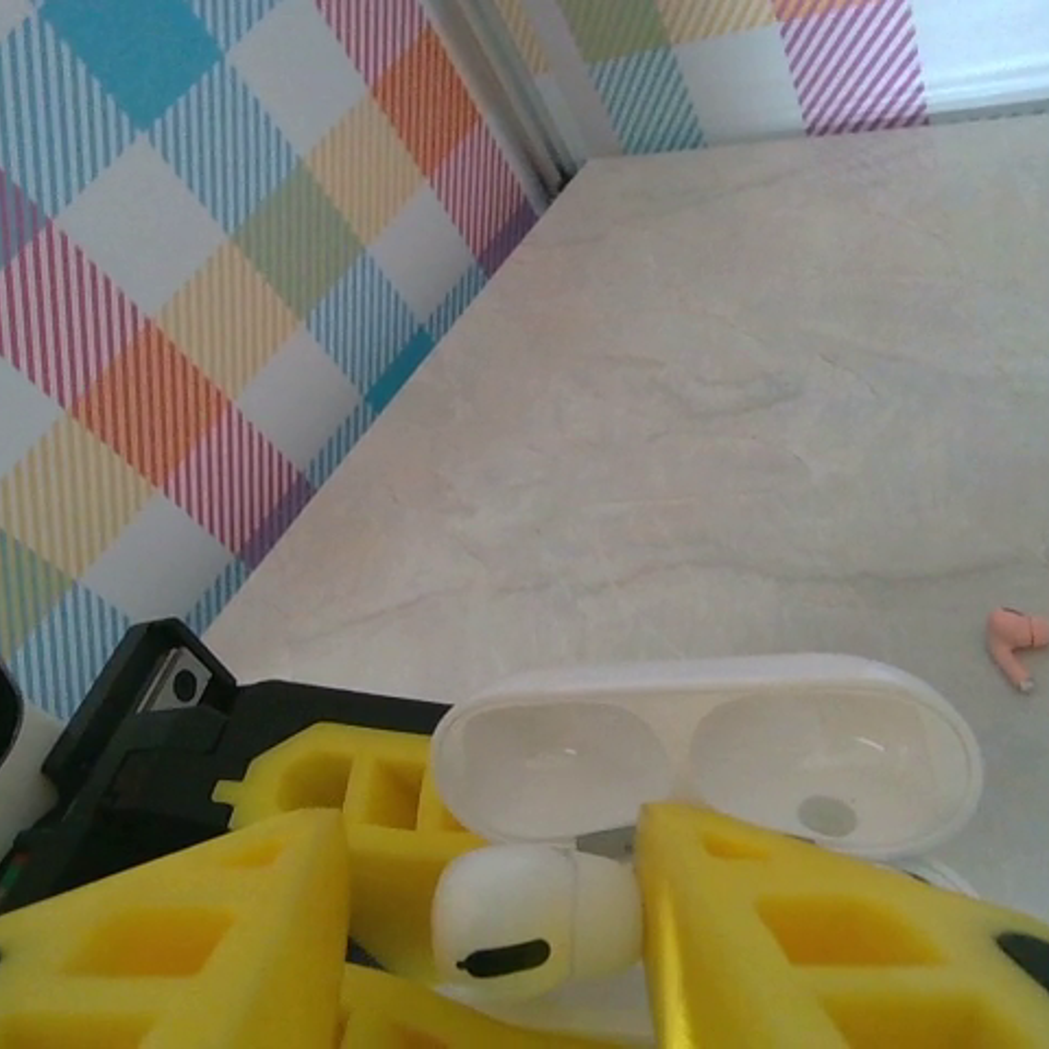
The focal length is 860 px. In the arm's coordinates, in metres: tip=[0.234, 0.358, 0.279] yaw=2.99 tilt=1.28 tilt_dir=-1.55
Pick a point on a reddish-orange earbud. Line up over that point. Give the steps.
Reddish-orange earbud: pixel (1017, 639)
Going straight down, the gripper lands at: (503, 860)
Offset right in the image ≈ 0.095 m
Offset up in the image ≈ 0.161 m
Image right, in the arm's axes = (cos(yaw), sin(yaw)) = (cos(2.99), sin(2.99)) = (-0.989, 0.151)
Image up, in the arm's axes = (-sin(yaw), cos(yaw)) = (-0.151, -0.989)
Move = offset right × image right + offset up × image up = 0.095 × (-0.989, 0.151) + 0.161 × (-0.151, -0.989) = (-0.118, -0.145) m
New position = tip + move = (0.234, 0.358) + (-0.118, -0.145) = (0.116, 0.213) m
Length of the move = √((-0.118)² + (-0.145)²) = 0.187 m
Already lined up (within 0.02 m)? 0.187 ≥ 0.02, so no
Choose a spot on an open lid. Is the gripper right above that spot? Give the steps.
Open lid: pixel (706, 755)
Going straight down, the gripper lands at: (503, 860)
Offset right in the image ≈ 0.024 m
Offset up in the image ≈ 0.009 m
Image right, in the arm's axes = (cos(yaw), sin(yaw)) = (cos(2.99), sin(2.99)) = (-0.989, 0.151)
Image up, in the arm's axes = (-sin(yaw), cos(yaw)) = (-0.151, -0.989)
Move = offset right × image right + offset up × image up = 0.024 × (-0.989, 0.151) + 0.009 × (-0.151, -0.989) = (-0.025, -0.005) m
New position = tip + move = (0.234, 0.358) + (-0.025, -0.005) = (0.209, 0.353) m
Length of the move = √((-0.025)² + (-0.005)²) = 0.025 m
Lined up (within 0.02 m)? 0.025 ≥ 0.02, so no
